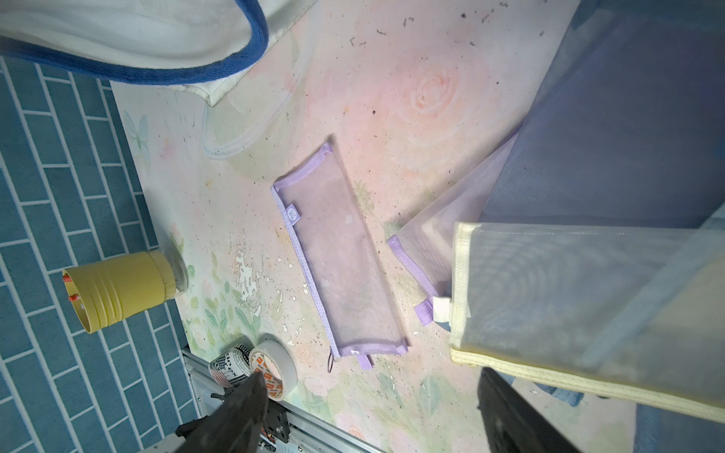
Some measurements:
If the arm picks up objects in order from the right of the image to the left, which does it grab first, the yellow cup or the lilac pouch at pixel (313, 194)? Answer: the lilac pouch
Which half, top or bottom, does the yellow cup occupy after the frame is given a three-quarter turn anticlockwise? Answer: top
Which wording, closer to or farther from, turns 'the lilac pouch is ___ the lens than the yellow cup' into a correct statement? Answer: closer to
Turn the image a quarter turn anticlockwise: which of the yellow cup or the lilac pouch is then nearer the left-hand edge? Answer: the lilac pouch
If a portrait-mode effect kept the foreground crisp and blurred the background, which of the lilac pouch or the yellow cup would end up blurrier? Answer: the yellow cup
